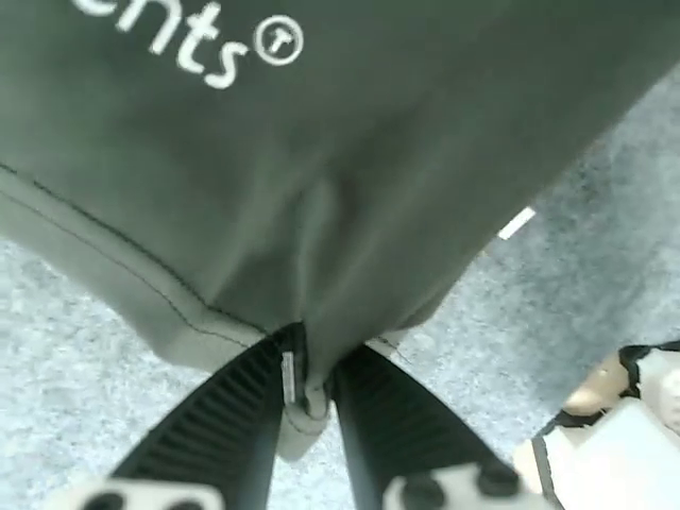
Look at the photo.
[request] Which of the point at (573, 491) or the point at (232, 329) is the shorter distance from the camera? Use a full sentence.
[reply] Checking the point at (573, 491) against the point at (232, 329), the one with less depth is the point at (232, 329).
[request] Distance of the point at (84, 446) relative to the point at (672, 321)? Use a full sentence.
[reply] Taking depth into account, the point at (672, 321) and the point at (84, 446) are 25.7 cm apart.
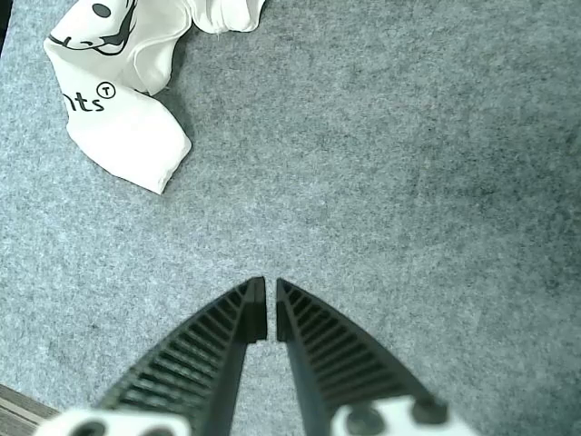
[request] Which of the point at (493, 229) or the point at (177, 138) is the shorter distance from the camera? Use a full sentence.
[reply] Checking the point at (493, 229) against the point at (177, 138), the one with less depth is the point at (493, 229).
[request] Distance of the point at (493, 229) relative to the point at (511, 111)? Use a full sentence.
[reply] Taking depth into account, the point at (511, 111) and the point at (493, 229) are 7.3 cm apart.
